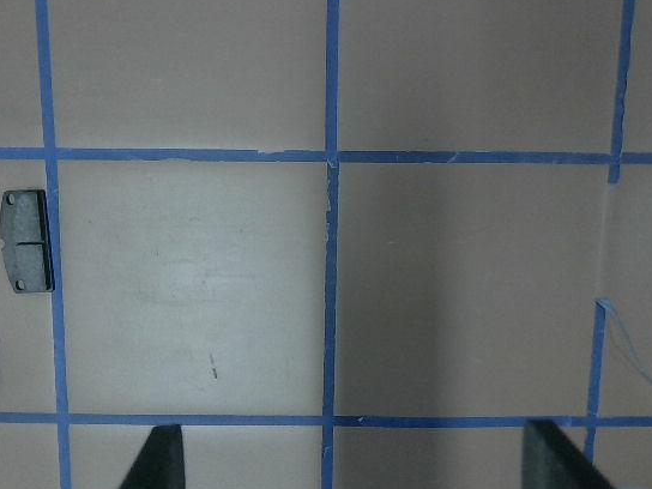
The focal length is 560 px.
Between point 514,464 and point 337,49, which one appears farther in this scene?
point 514,464

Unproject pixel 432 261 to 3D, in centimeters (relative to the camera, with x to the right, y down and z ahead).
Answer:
(9.3, 1.5, 49.2)

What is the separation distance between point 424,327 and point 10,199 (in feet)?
1.235

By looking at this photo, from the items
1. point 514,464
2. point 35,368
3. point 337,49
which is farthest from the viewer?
point 514,464

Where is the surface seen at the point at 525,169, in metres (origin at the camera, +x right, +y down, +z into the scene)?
(0.171, -0.064, 0.483)

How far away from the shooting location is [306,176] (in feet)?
1.564

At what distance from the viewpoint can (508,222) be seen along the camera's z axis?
19.27 inches

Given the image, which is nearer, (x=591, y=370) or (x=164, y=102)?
(x=164, y=102)

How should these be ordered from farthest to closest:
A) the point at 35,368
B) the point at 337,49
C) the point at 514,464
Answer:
the point at 514,464, the point at 35,368, the point at 337,49

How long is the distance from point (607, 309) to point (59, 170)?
1.624ft

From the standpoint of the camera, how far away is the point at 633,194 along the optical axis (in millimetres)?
490

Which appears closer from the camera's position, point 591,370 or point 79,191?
point 79,191

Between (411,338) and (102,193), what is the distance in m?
0.300

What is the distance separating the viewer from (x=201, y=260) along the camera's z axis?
0.485 metres

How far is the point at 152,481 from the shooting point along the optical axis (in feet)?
0.387

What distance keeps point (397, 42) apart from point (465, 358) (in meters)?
0.283

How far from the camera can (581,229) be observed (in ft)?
1.617

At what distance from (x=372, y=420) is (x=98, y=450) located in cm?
25.3

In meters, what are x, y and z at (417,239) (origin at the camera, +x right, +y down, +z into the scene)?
(0.080, -0.005, 0.489)

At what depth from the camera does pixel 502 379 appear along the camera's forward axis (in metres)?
0.512

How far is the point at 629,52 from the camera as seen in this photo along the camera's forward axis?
47.1 cm

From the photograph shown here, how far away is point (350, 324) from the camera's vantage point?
1.636ft

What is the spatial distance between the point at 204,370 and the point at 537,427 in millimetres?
399
